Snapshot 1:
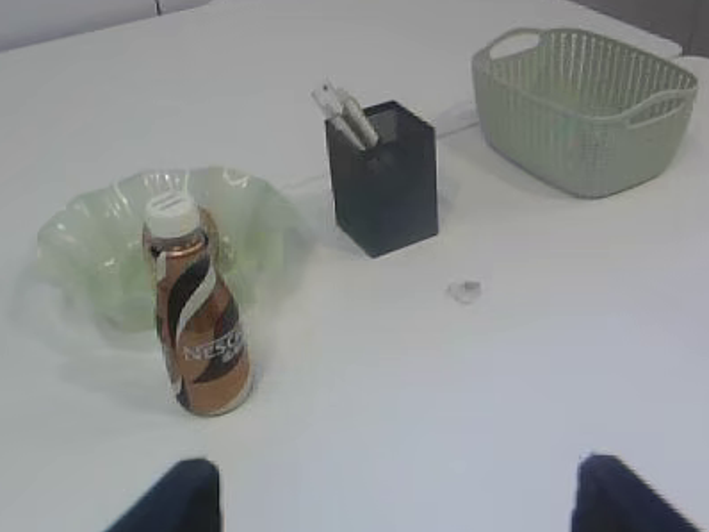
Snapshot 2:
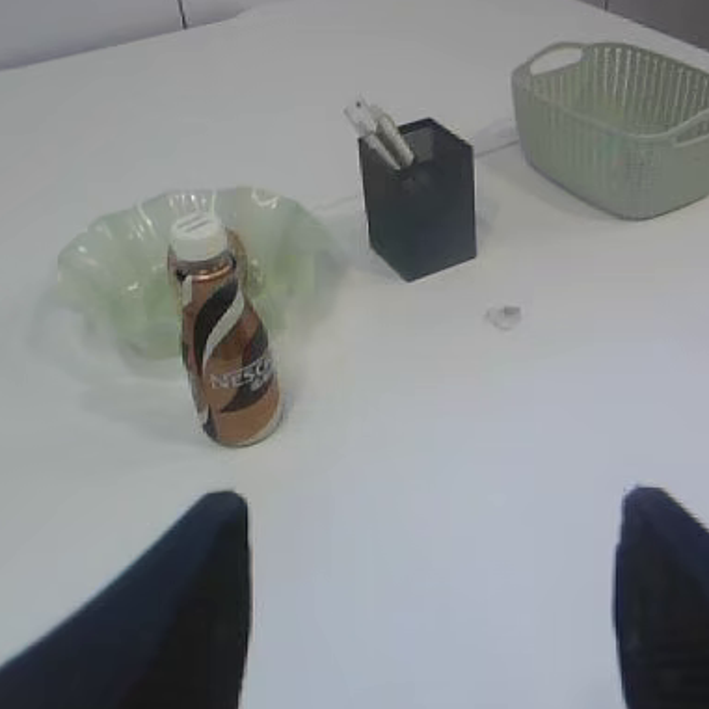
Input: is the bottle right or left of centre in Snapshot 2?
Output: left
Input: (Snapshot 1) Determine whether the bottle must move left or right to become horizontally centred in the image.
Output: right
